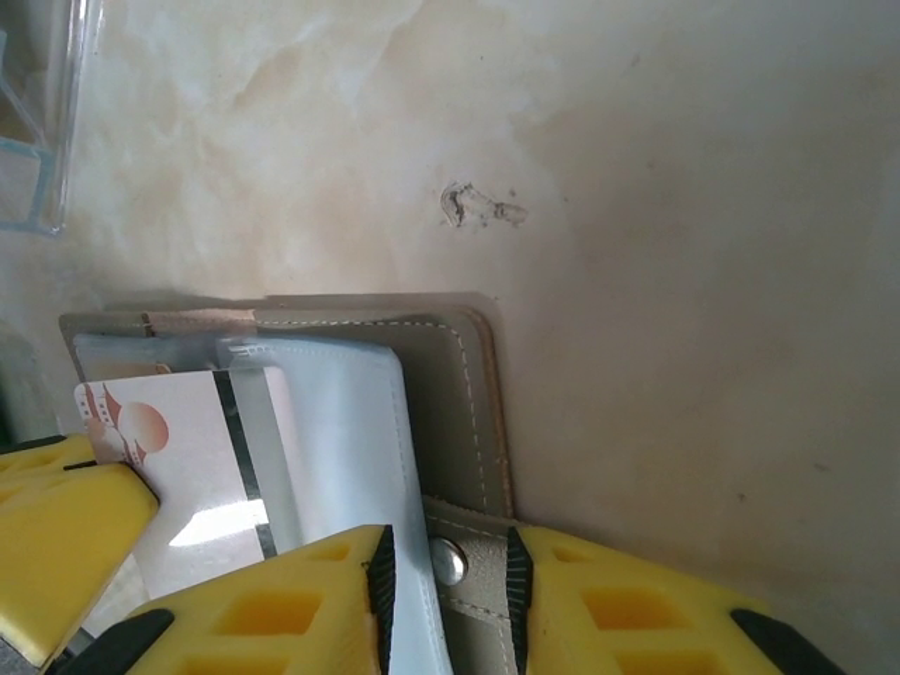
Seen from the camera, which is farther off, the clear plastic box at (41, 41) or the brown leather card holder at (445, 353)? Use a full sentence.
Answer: Of the pair the clear plastic box at (41, 41) and the brown leather card holder at (445, 353), the one farther out is the clear plastic box.
